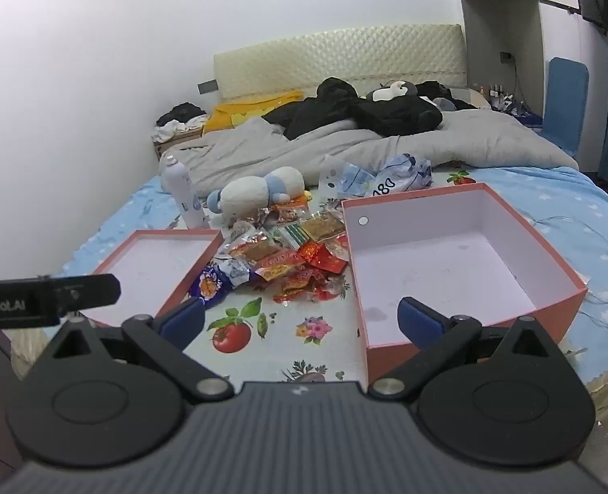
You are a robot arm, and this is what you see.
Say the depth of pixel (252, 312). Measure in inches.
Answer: Around 20.7 inches
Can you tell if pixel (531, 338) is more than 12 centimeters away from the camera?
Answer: Nope
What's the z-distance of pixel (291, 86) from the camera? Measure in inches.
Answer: Around 74.4 inches
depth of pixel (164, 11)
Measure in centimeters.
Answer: Around 165.2 centimeters
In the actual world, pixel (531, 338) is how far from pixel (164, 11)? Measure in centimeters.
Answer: Around 272.6 centimeters
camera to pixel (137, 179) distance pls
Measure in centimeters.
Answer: Around 178.7 centimeters
